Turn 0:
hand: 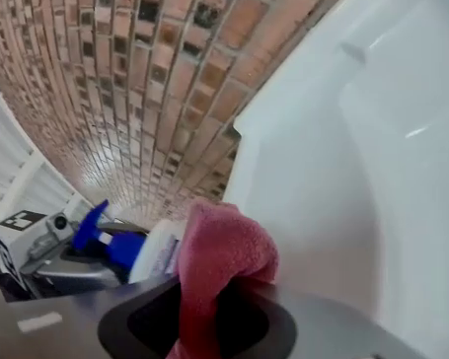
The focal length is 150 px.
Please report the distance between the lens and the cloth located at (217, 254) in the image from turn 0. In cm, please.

8.2

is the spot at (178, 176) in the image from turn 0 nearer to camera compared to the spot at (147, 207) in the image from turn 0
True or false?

True.

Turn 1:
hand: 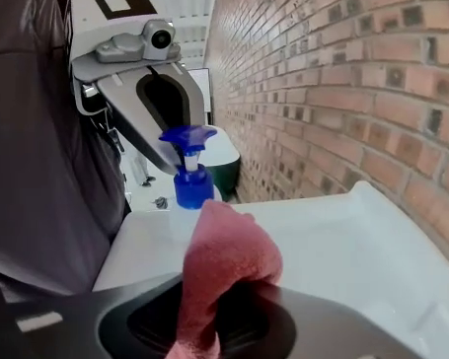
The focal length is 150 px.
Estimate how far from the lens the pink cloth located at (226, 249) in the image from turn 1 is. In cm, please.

7.5

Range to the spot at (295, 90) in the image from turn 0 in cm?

24.9

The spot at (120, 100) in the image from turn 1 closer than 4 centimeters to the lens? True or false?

False.

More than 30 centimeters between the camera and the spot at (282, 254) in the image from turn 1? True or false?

False.

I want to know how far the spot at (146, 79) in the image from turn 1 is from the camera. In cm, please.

10.6

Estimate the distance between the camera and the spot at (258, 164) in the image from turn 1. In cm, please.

101.0

